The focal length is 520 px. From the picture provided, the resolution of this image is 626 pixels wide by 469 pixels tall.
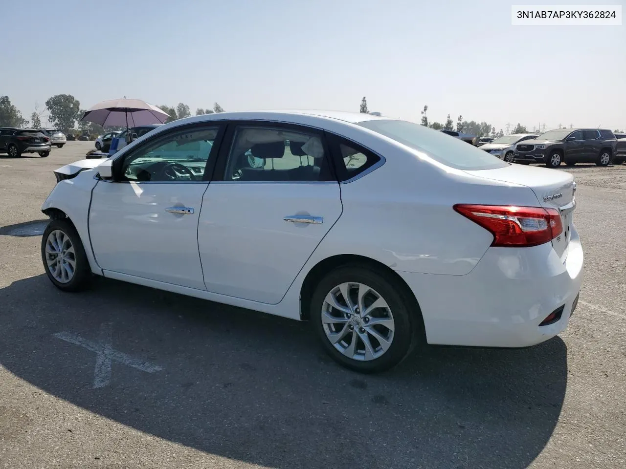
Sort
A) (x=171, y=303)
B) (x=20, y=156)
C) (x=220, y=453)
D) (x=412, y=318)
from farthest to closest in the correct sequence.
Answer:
(x=20, y=156) > (x=171, y=303) > (x=412, y=318) > (x=220, y=453)

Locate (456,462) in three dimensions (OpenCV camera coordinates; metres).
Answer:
(0.71, 1.13, 2.58)

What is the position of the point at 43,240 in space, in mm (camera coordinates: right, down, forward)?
(-2630, 55, 5070)

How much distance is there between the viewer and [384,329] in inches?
132

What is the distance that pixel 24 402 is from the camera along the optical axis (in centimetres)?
311

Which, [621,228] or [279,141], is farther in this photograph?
[621,228]

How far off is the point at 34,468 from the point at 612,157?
88.8ft

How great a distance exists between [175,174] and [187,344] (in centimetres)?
137

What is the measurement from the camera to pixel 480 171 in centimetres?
329

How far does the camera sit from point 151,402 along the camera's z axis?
10.2 feet

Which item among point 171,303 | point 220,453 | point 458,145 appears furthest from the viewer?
point 171,303

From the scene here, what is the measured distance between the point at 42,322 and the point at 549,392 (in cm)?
387

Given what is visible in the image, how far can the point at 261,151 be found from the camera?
3797 mm

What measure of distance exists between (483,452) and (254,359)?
65.6 inches

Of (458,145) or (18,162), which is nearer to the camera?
(458,145)

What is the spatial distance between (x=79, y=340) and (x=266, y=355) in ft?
4.80

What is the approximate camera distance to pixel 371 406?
309 cm

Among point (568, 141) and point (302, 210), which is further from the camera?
point (568, 141)

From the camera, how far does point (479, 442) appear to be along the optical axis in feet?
9.01

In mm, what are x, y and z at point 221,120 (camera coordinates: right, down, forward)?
(-703, -871, 3984)

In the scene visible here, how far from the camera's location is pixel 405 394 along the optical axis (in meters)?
3.22

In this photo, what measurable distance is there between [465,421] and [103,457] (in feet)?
6.38

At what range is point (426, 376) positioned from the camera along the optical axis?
3.46 m
